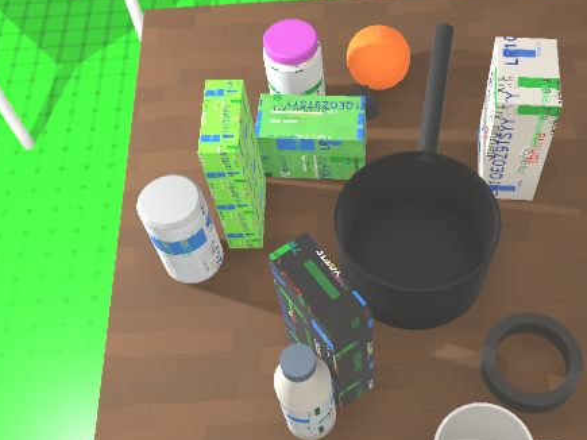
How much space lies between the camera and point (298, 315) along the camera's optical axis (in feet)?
2.187

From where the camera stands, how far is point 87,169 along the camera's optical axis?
1847 mm

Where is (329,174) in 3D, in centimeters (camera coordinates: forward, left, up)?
(89.5, -4.4, 5.4)

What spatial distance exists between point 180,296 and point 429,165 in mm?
311

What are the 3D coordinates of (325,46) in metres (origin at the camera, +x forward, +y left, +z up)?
(1.023, -0.045, 0.237)

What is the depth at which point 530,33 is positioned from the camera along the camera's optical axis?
3.293 ft

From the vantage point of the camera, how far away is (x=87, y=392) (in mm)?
1539

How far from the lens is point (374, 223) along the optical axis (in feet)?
2.819

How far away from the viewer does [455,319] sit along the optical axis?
0.787 metres

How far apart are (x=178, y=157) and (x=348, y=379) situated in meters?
0.388

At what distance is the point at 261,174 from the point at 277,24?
0.178 m

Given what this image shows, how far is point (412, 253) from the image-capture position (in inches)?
32.80

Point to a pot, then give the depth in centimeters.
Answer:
[418, 223], 85.3 centimeters

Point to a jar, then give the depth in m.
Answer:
[293, 58], 0.855 m

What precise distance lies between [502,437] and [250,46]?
0.622 meters

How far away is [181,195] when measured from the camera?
2.495 feet

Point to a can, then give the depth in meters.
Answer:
(181, 228), 0.748 meters
